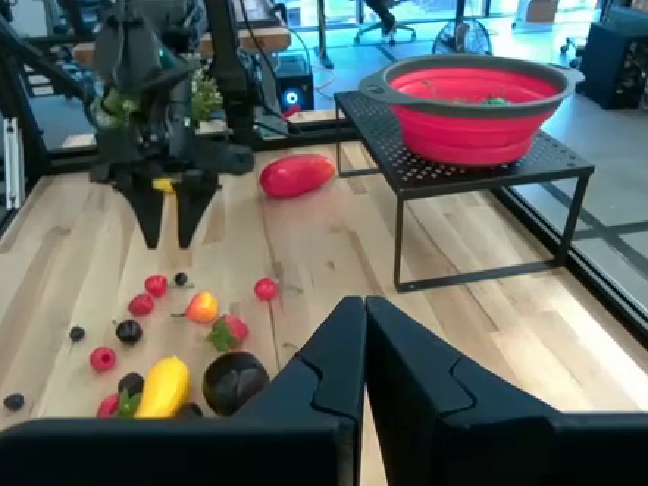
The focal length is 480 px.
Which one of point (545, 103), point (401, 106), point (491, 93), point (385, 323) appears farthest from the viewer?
point (491, 93)

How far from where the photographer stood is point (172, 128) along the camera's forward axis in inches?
19.00

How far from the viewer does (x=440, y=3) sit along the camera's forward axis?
13.086 ft

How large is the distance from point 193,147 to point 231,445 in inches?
19.57

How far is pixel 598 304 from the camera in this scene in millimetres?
518

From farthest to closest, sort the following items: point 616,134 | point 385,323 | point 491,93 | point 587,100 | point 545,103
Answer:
1. point 587,100
2. point 616,134
3. point 491,93
4. point 545,103
5. point 385,323

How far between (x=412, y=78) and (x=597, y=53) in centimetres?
310.0

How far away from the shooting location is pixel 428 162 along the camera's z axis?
0.513 metres

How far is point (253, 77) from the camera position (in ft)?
2.634

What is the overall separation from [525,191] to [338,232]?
0.293 metres

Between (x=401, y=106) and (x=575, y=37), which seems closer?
(x=401, y=106)

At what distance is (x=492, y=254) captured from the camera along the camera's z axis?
59.9cm

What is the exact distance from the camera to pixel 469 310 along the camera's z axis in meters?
0.519

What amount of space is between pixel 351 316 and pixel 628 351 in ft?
1.573

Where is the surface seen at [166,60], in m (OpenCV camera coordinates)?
(-0.150, -0.174, 0.456)

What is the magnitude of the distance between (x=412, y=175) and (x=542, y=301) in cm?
20.4

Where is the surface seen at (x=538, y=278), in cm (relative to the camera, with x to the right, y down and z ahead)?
(25.2, 4.1, 55.8)

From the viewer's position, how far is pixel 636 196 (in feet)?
7.346

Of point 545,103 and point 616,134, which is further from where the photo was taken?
point 616,134

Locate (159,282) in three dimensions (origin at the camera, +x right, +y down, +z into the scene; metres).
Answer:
(-0.192, 0.046, 0.557)

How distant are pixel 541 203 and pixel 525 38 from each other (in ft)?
12.786

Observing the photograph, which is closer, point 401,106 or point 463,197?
point 401,106

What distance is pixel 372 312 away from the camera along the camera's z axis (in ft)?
0.314
